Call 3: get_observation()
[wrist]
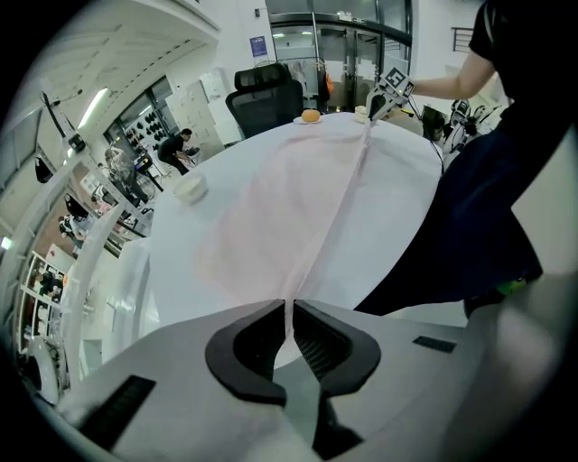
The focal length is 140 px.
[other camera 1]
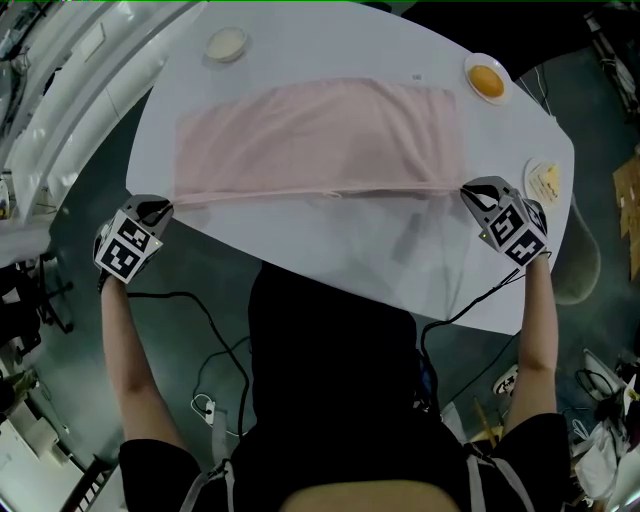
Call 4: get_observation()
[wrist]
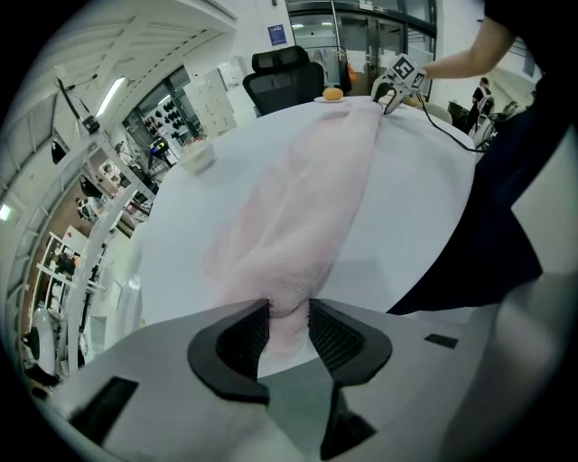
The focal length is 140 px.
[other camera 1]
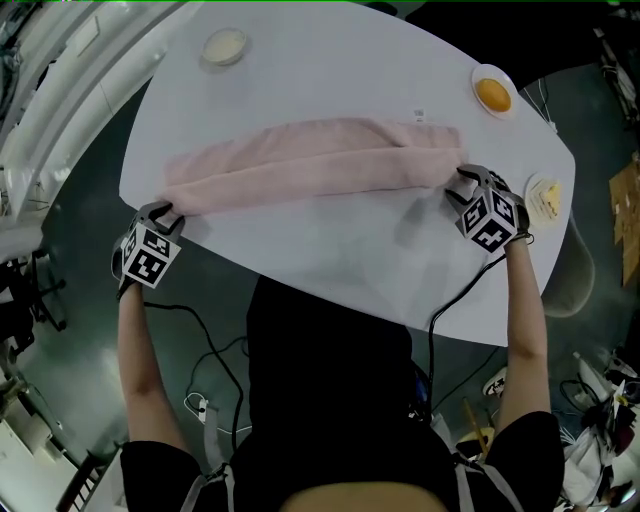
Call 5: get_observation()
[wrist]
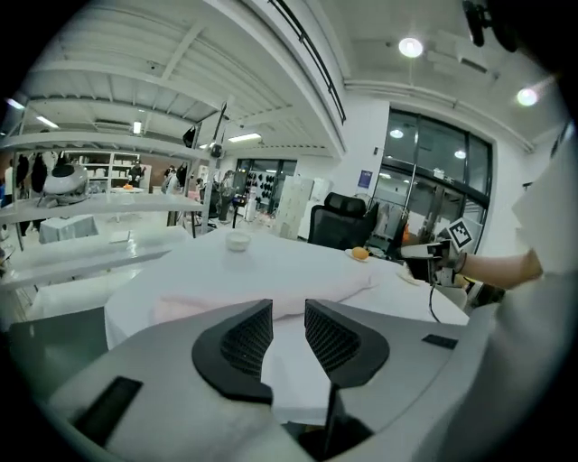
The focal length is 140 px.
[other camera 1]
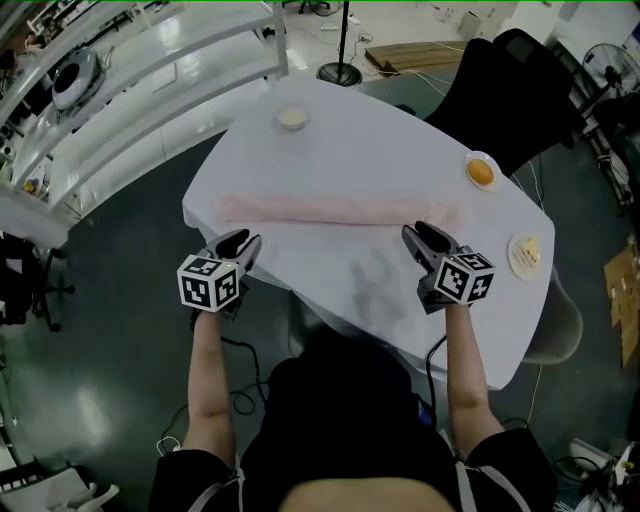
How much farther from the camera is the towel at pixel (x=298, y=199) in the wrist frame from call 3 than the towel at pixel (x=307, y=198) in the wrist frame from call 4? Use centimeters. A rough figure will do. 11
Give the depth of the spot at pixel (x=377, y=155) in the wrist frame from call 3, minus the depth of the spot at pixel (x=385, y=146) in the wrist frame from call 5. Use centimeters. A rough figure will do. -260
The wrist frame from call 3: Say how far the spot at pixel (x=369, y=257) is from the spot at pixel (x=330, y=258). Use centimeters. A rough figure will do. 6
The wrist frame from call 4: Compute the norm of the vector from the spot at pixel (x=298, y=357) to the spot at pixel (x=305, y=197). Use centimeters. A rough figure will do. 17
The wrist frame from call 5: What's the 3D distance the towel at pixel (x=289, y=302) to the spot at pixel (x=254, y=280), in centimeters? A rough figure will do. 11
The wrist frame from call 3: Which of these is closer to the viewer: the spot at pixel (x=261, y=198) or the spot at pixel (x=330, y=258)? spot at pixel (x=330, y=258)
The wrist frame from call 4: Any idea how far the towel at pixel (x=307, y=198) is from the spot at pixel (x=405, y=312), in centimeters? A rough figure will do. 16
